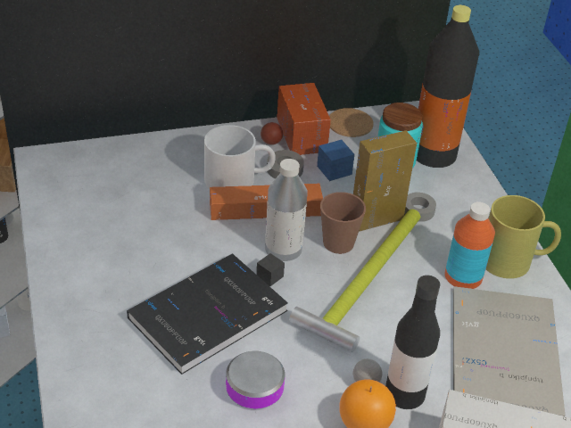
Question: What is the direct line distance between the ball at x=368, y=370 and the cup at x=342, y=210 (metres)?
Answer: 0.3 metres

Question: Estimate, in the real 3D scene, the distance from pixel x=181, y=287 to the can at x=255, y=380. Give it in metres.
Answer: 0.2 metres

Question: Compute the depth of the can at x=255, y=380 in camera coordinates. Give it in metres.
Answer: 1.4 metres

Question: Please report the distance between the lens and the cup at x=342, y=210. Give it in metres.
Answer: 1.7 metres

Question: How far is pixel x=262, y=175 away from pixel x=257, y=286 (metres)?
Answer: 0.3 metres

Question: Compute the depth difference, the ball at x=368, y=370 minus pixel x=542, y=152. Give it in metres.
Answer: -1.9 metres

